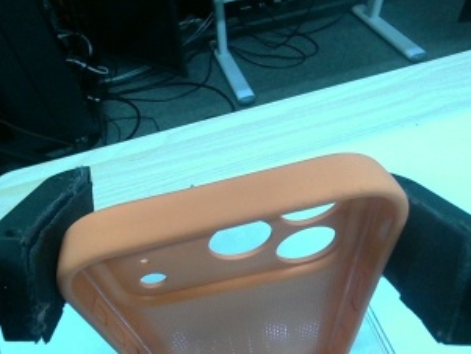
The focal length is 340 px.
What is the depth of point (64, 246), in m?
0.072
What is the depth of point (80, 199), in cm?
8.5
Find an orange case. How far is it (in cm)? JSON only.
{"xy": [249, 303], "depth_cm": 9.4}
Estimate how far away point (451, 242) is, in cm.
6.6
